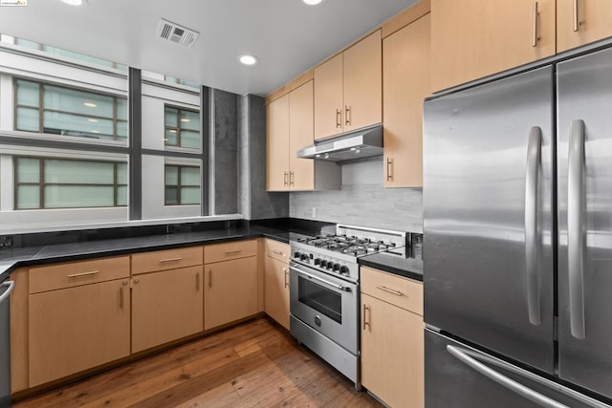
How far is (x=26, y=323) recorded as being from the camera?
1739 millimetres

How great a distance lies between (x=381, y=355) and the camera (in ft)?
5.40

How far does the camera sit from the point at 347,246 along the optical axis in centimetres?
213

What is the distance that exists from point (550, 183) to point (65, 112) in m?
3.65

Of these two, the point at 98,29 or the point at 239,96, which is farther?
the point at 239,96

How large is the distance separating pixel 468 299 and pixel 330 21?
190cm

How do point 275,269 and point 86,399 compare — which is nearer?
point 86,399

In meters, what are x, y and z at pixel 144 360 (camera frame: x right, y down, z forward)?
(-1.31, 1.27, 2.20)

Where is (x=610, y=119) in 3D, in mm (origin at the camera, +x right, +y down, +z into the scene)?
(914, -253, 812)

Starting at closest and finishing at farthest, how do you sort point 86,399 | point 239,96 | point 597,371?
point 597,371 < point 86,399 < point 239,96

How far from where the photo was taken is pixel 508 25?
3.44 feet

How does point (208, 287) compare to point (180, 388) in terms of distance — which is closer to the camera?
point (180, 388)

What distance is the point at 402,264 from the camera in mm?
1592

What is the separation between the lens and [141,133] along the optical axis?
286 centimetres

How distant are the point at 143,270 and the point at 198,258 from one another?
0.43 m

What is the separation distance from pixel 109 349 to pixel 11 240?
1.17 meters

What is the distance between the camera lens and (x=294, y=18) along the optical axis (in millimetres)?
1843

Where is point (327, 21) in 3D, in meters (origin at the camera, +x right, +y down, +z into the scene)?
(0.15, -1.27, 1.88)

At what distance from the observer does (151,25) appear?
1904 millimetres

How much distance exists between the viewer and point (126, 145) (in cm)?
281

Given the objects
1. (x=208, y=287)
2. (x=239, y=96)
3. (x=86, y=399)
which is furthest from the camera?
(x=239, y=96)

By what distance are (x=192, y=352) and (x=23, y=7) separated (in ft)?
8.90

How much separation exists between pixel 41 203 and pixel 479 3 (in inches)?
138
